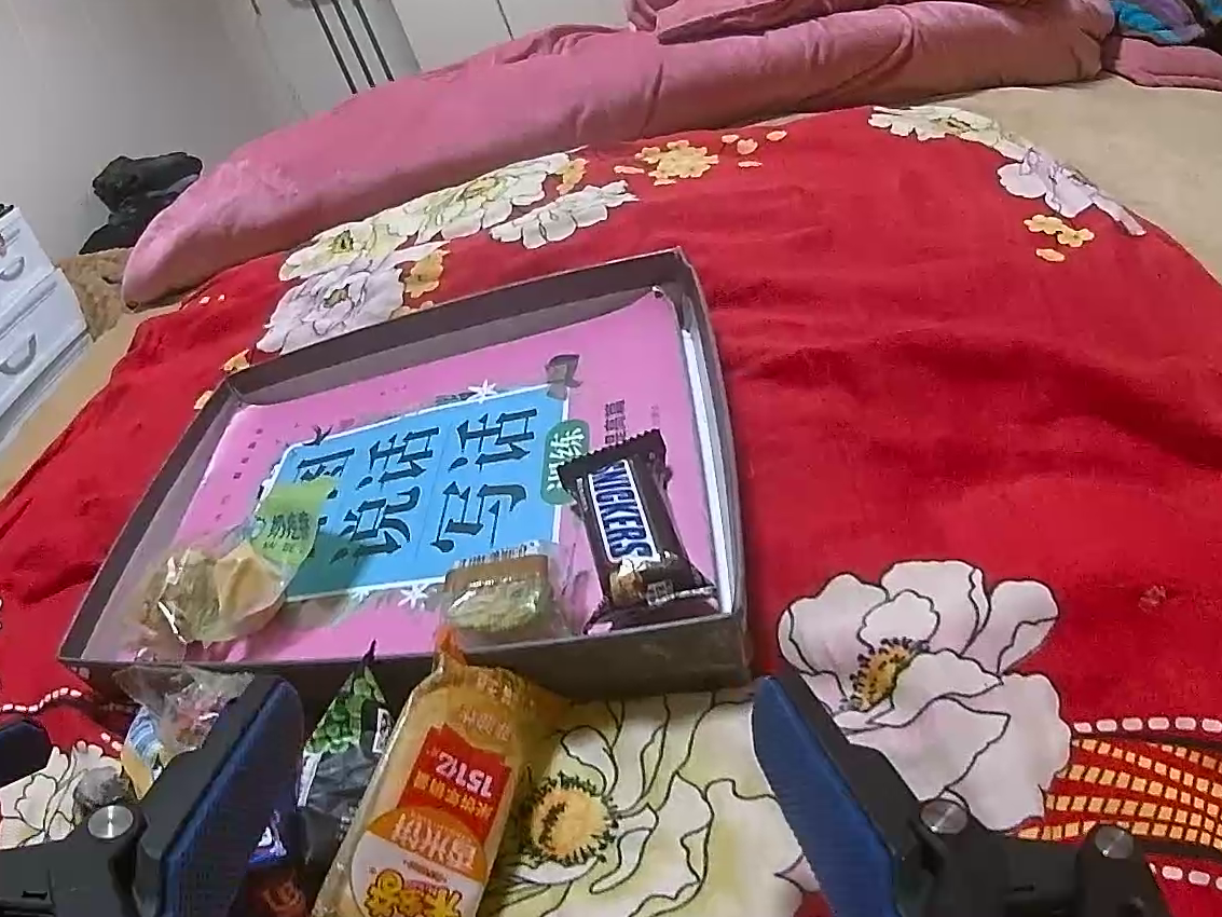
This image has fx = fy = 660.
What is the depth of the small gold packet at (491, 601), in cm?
21.0
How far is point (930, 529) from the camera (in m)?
0.192
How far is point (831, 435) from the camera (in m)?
0.236
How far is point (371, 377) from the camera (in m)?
0.388
